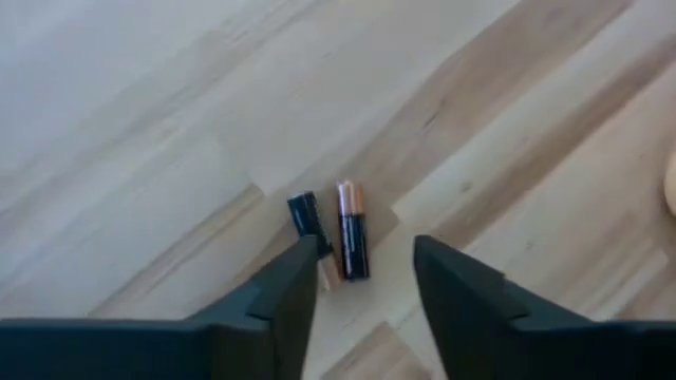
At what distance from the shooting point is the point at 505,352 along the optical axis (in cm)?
6.0

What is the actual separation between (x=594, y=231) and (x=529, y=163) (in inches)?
2.22

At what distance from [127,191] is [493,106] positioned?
20.1cm

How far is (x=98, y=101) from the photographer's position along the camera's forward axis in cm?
16.9

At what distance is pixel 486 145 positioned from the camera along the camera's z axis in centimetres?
19.2

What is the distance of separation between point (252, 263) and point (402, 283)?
8.0 cm

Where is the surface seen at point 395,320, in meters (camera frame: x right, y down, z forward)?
(0.029, 0.068, 0.182)

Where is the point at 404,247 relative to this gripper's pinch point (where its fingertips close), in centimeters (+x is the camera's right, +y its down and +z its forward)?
(2.4, 1.0, 7.4)

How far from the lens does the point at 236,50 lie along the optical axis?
17.8 cm

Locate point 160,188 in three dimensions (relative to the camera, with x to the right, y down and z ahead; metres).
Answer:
(-0.091, -0.002, 0.171)

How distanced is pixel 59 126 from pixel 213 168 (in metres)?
0.077

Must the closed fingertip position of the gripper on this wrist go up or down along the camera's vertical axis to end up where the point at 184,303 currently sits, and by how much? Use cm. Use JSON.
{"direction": "down", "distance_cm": 3.6}

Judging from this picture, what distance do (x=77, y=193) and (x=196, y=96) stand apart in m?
0.075

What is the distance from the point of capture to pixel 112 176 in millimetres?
168

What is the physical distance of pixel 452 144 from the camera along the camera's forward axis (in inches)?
7.47

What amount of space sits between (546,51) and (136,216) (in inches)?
9.61

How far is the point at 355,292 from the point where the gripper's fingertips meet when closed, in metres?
0.078

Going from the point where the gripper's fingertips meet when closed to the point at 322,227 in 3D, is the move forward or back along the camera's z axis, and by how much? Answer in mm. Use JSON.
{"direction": "forward", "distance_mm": 61}

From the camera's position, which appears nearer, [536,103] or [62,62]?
[62,62]

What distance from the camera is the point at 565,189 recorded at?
0.197 meters

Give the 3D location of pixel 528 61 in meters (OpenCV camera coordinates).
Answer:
(0.110, -0.076, 0.198)

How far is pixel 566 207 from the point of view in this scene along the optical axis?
0.644 feet

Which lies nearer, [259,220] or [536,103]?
[259,220]

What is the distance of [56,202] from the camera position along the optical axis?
165 millimetres
